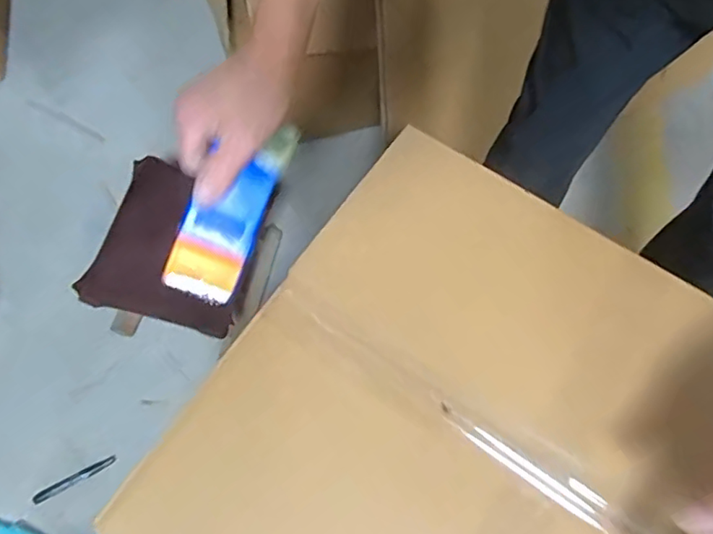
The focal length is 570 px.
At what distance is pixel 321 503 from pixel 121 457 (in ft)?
2.241

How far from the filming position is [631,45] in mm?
550

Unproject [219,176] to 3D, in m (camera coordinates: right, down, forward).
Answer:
(-0.106, -0.071, 0.448)

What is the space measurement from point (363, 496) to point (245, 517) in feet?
0.296

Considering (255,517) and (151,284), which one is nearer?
(255,517)

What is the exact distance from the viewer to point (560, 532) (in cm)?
41.1

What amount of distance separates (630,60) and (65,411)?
1.020m

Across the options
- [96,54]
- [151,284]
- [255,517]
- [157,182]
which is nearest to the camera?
[255,517]

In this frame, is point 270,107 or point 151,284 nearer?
point 270,107

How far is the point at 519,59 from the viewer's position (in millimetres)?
1038

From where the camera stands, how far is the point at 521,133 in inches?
24.83

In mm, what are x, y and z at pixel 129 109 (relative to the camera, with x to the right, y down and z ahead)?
(-521, -363, 1321)

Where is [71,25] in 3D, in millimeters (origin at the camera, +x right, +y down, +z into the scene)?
(-701, -595, 1414)

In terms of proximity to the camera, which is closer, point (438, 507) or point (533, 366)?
point (438, 507)

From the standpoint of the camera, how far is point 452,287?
20.15 inches

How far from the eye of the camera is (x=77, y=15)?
1.426m

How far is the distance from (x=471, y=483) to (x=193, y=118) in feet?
1.160

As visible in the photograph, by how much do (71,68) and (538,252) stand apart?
127.2 centimetres

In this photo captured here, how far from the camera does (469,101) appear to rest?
1.042 meters

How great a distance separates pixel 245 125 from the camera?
441 millimetres

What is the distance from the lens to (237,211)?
0.464 meters

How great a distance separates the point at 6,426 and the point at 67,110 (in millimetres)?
703

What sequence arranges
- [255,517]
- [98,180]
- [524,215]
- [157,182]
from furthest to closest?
1. [98,180]
2. [157,182]
3. [524,215]
4. [255,517]
